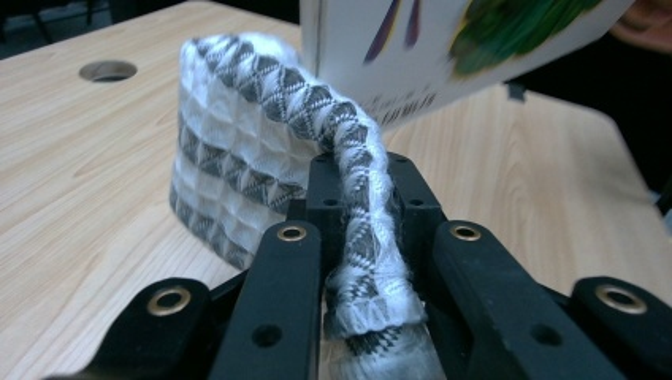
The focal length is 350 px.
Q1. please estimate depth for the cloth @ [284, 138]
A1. around 0.111 m

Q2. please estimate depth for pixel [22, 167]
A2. around 0.229 m

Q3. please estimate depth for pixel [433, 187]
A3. around 0.275 m

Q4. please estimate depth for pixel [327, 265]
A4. around 0.085 m

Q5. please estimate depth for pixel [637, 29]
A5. around 0.204 m

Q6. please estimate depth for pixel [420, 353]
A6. around 0.071 m

